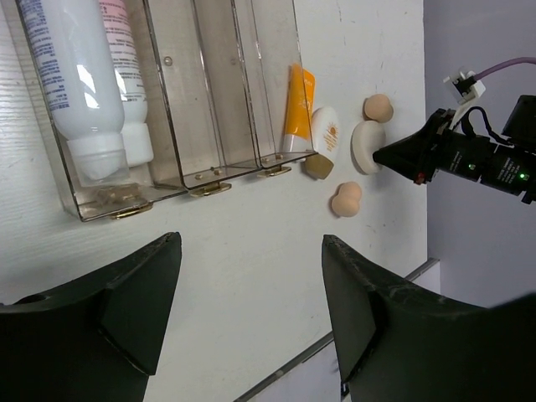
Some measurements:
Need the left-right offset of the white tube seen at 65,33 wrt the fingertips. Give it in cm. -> Left: 10.9 centimeters
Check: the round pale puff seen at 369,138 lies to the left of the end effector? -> No
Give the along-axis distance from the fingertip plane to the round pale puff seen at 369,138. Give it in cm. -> 33.0 centimeters
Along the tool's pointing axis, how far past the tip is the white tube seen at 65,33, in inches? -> 4.5 inches
